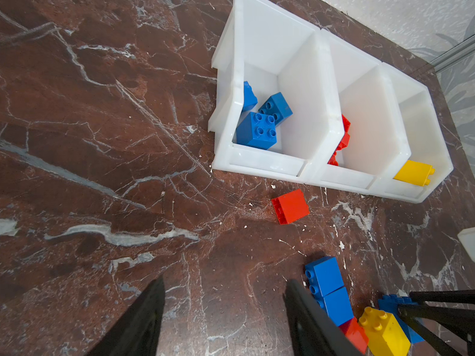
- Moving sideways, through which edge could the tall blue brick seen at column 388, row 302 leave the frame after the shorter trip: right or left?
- Right.
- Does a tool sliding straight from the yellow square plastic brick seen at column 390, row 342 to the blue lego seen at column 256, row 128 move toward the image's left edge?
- Yes.
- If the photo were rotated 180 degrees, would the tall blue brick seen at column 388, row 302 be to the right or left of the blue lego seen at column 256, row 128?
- Left.
